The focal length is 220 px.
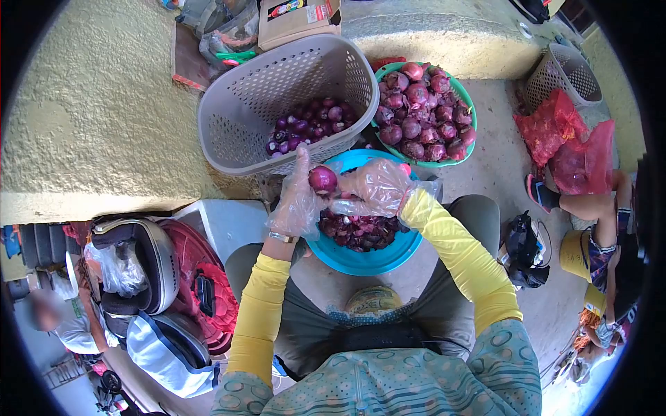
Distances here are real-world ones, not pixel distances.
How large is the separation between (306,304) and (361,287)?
1.577 feet

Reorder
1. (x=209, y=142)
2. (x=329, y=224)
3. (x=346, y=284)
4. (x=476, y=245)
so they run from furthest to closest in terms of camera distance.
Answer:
(x=346, y=284), (x=329, y=224), (x=209, y=142), (x=476, y=245)

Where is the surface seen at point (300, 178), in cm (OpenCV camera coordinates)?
(-3.9, -4.7, 33.2)

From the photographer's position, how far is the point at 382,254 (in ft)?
2.347

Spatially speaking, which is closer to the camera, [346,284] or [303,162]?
[303,162]

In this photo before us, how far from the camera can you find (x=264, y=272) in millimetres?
325

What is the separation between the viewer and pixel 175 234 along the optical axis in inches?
19.37

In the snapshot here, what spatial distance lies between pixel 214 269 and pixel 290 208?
12.07 inches

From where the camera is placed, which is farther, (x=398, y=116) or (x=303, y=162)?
(x=398, y=116)

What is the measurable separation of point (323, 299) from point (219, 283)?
1.660ft

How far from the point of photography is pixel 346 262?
664 millimetres

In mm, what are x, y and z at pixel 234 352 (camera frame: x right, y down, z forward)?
(-152, 242, 278)

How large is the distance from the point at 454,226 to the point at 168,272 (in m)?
0.553

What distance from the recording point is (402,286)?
2.554 feet

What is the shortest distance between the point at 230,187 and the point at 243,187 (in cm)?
8.9

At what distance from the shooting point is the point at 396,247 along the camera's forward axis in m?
0.686

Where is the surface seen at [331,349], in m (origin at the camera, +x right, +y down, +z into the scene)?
(0.014, 0.304, 0.390)

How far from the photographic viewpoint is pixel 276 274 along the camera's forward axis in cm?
32.7

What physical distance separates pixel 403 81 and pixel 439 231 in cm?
39.8

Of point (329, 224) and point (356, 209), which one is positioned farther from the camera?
point (329, 224)

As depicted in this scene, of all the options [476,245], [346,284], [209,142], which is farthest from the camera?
[346,284]

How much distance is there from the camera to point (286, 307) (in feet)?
1.269

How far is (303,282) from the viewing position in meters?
0.864
